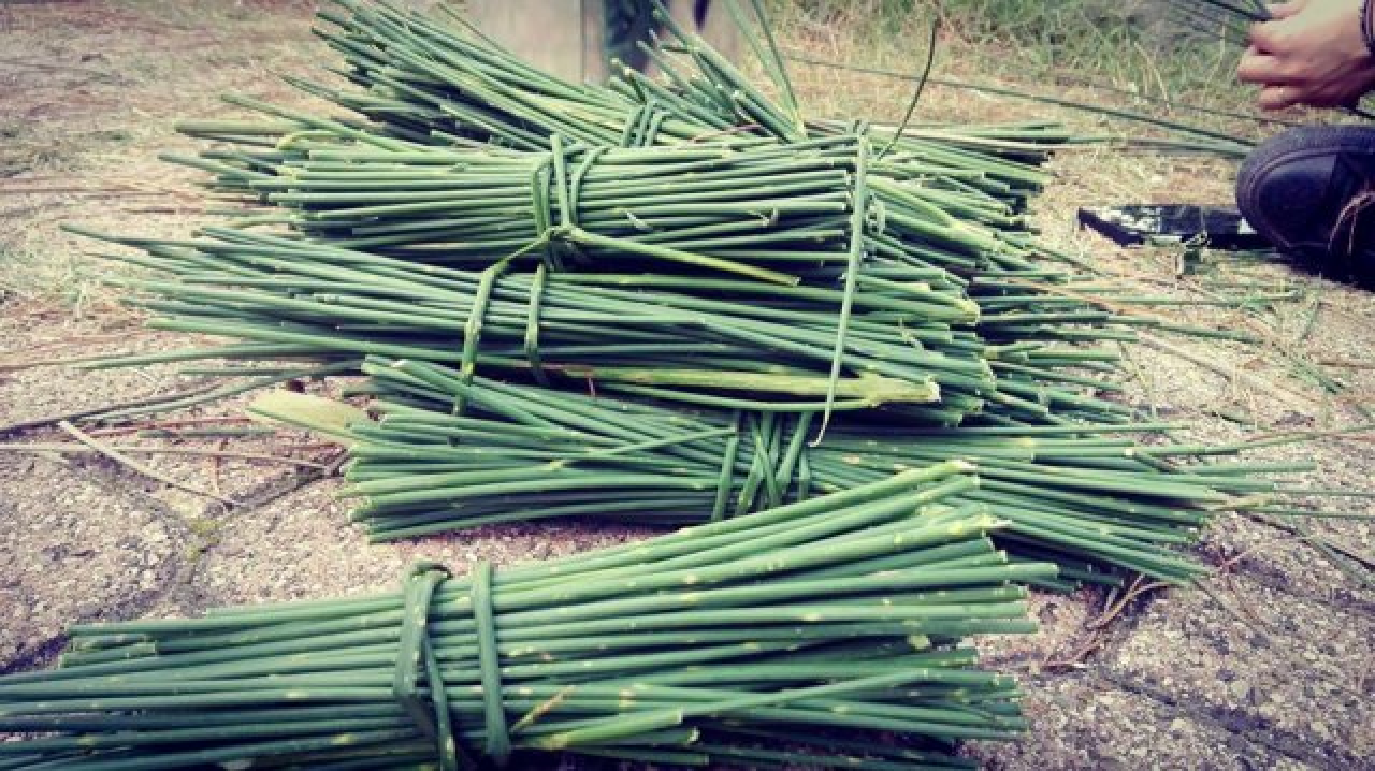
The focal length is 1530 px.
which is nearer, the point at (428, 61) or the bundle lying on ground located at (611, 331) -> bundle lying on ground located at (611, 331)
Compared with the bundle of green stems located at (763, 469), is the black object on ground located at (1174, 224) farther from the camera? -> Yes.
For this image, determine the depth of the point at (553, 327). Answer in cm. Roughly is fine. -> 71
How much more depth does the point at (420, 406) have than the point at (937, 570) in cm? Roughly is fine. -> 16
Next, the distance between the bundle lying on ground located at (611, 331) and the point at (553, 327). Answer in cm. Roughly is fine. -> 3
